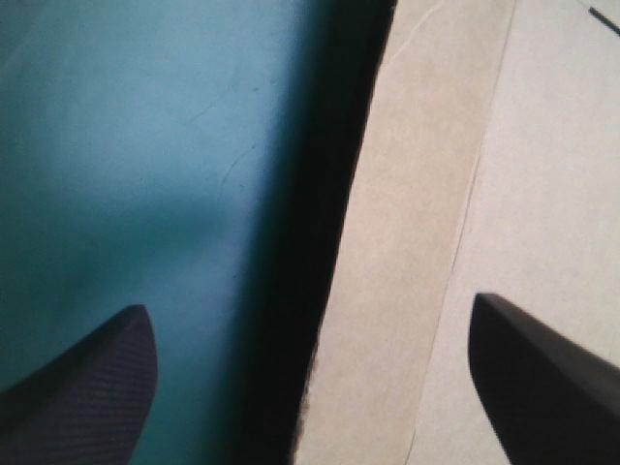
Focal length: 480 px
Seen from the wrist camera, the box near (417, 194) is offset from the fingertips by 5 centimetres to the right.
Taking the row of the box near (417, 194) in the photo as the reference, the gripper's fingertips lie below it.
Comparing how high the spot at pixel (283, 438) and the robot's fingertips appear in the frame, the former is lower.
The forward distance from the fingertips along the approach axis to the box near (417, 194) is 9 centimetres.
